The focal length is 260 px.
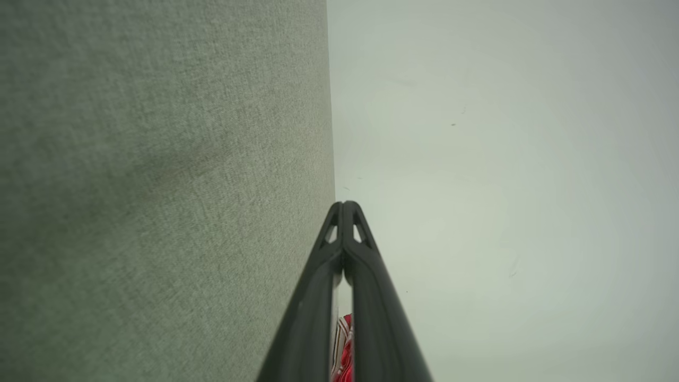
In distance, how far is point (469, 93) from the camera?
41.2 centimetres

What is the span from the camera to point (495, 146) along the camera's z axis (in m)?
0.43

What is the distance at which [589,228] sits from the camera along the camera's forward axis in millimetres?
437

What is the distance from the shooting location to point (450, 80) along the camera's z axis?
41.0 centimetres

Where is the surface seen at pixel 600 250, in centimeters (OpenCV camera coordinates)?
(48.2, 8.8, 44.4)

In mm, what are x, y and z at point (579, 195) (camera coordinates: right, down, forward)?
(423, -12, 429)

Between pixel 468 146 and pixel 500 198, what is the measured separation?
130 millimetres

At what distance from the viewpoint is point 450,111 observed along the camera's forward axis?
0.42 m

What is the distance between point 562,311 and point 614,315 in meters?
0.11

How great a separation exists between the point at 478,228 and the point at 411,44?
35.0cm

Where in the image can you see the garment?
(343, 349)

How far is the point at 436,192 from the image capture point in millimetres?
469

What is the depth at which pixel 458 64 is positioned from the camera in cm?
40.3

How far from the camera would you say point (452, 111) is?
420mm

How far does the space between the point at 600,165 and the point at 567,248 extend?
15.7 cm
